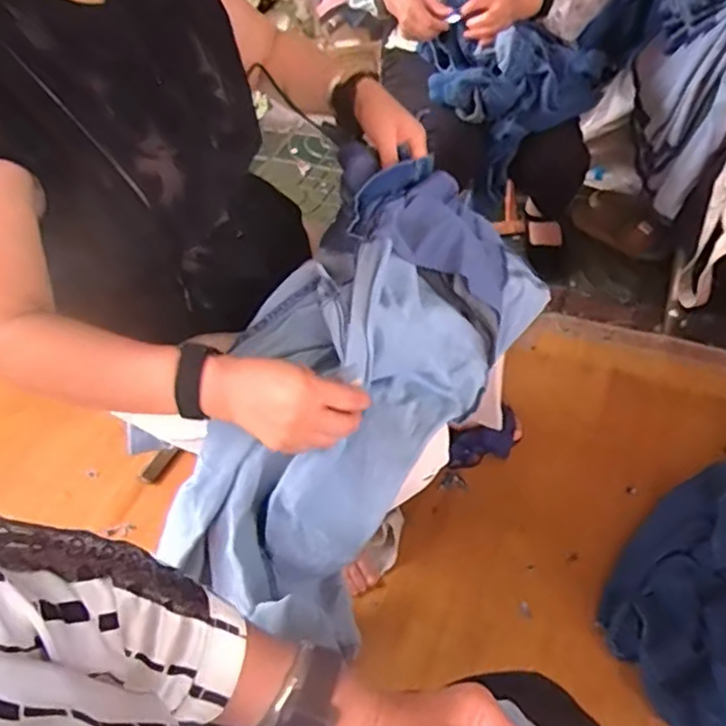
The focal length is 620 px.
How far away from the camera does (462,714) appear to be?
1.394 feet

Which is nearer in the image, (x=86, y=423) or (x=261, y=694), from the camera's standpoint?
(x=261, y=694)

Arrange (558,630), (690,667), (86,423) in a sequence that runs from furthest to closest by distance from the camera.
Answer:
(86,423), (558,630), (690,667)

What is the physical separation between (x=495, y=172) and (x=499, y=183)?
0.03m

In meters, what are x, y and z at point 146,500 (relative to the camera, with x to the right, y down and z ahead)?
(-0.413, 0.262, 1.190)

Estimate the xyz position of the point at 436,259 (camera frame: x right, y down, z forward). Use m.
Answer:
(0.086, -0.121, 0.733)

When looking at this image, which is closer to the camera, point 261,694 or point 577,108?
point 261,694

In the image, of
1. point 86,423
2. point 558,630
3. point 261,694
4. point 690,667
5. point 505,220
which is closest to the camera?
point 261,694

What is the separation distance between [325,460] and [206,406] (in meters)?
0.13

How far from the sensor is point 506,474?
1089 mm

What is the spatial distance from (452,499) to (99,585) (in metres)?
0.77

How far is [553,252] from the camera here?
1.46 meters

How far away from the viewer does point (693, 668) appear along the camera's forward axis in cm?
80.2

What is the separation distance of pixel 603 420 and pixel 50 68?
1.01 meters

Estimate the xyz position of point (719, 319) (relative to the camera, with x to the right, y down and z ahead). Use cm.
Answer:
(76.6, -9.4, 134.3)

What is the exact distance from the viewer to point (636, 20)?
1.49 m

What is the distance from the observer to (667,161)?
117.5 centimetres

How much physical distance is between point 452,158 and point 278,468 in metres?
0.73

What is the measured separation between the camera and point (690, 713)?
804 millimetres

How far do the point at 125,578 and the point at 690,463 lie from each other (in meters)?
0.95

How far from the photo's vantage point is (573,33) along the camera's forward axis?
120.1 centimetres

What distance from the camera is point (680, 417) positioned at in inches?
43.77

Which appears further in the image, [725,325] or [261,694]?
[725,325]
